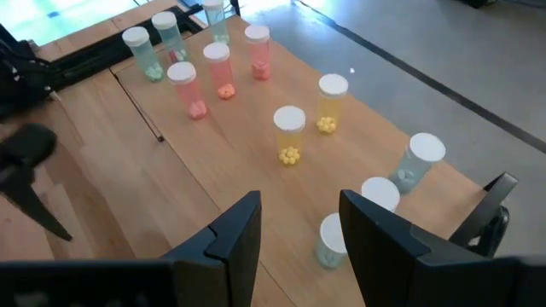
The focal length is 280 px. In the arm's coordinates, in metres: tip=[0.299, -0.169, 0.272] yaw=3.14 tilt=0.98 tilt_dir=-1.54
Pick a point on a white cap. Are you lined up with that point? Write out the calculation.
White cap: at (380, 190)
Going straight down, the gripper lands at: (300, 276)
Gap right in the image ≈ 0.055 m
Gap up in the image ≈ 0.041 m
Image right, in the arm's axes = (cos(yaw), sin(yaw)) = (cos(3.14), sin(3.14)) = (-1.000, 0.002)
Image up, in the arm's axes = (-sin(yaw), cos(yaw)) = (-0.002, -1.000)
Move = gap right · image right + gap up · image up = 0.055 · (-1.000, 0.002) + 0.041 · (-0.002, -1.000) = (-0.055, -0.041) m
New position = tip + move = (0.299, -0.169) + (-0.055, -0.041) = (0.244, -0.210) m
Distance to move = √((-0.055)² + (-0.041)²) = 0.069 m
Lined up (within 0.02 m)? 0.069 ≥ 0.02, so no
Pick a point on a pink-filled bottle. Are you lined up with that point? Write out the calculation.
Pink-filled bottle: at (181, 72)
Going straight down, the gripper lands at: (300, 276)
Gap right in the image ≈ -0.108 m
Gap up in the image ≈ 0.170 m
Image right, in the arm's axes = (cos(yaw), sin(yaw)) = (cos(3.14), sin(3.14)) = (-1.000, 0.002)
Image up, in the arm's axes = (-sin(yaw), cos(yaw)) = (-0.002, -1.000)
Move = gap right · image right + gap up · image up = -0.108 · (-1.000, 0.002) + 0.170 · (-0.002, -1.000) = (0.108, -0.170) m
New position = tip + move = (0.299, -0.169) + (0.108, -0.170) = (0.407, -0.339) m
Distance to move = √(0.108² + (-0.170)²) = 0.201 m
Lined up (within 0.02 m)? 0.201 ≥ 0.02, so no
